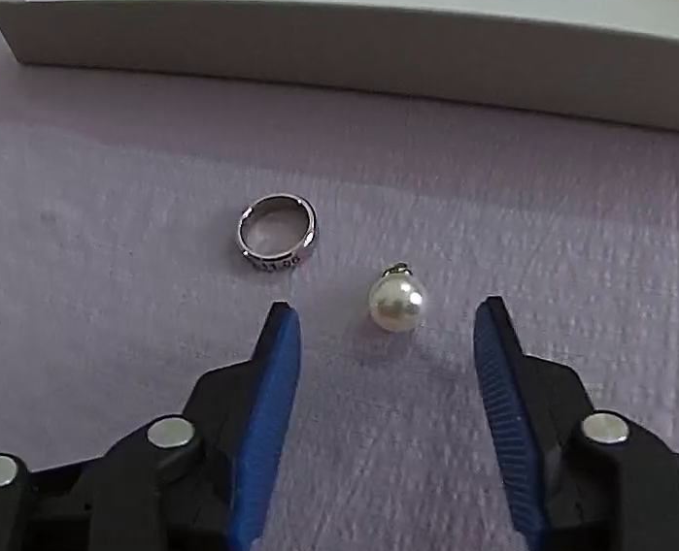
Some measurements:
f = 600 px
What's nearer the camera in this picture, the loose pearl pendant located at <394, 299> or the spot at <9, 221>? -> the loose pearl pendant located at <394, 299>
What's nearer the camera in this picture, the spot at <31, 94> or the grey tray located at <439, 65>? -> the grey tray located at <439, 65>
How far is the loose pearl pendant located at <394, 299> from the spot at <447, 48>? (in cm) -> 7.0 centimetres
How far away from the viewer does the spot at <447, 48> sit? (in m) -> 0.151 metres
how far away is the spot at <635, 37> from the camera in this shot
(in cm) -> 12.7 centimetres
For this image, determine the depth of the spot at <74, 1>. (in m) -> 0.179 metres
